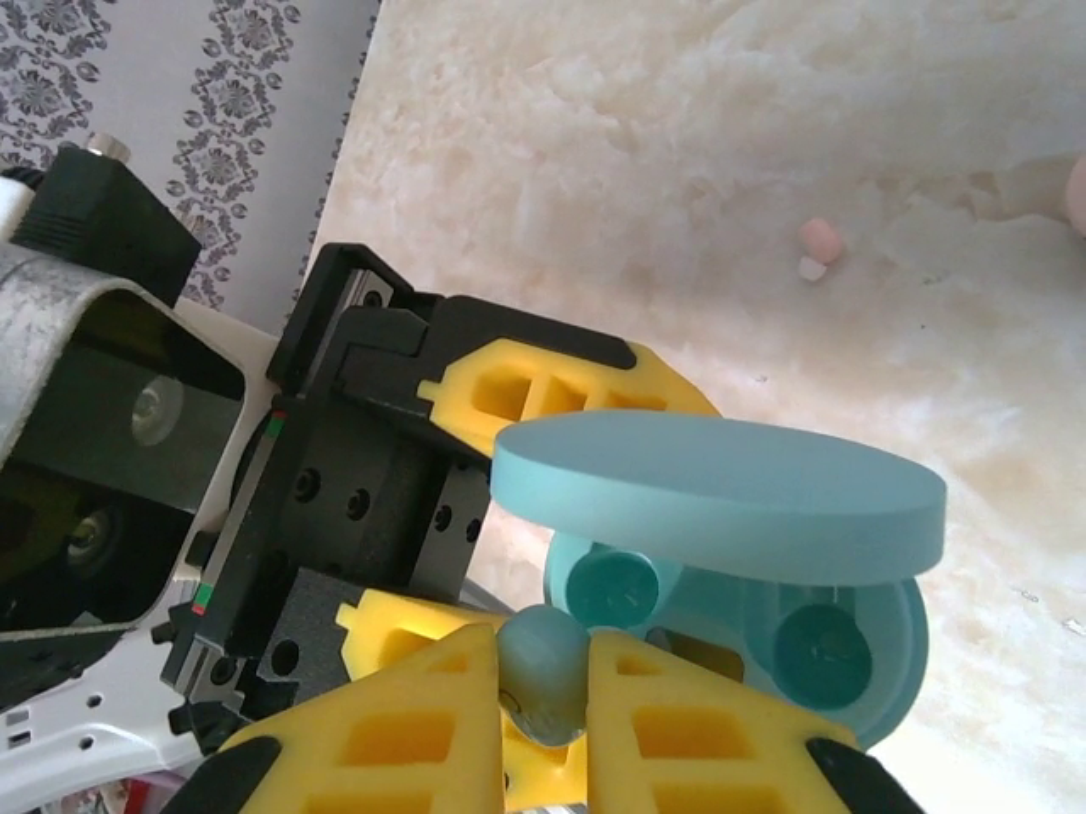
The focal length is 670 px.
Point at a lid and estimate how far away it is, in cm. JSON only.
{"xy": [755, 501], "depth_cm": 6.7}
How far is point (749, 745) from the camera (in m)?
0.067
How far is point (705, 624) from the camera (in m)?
0.100
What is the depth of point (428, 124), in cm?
51.2
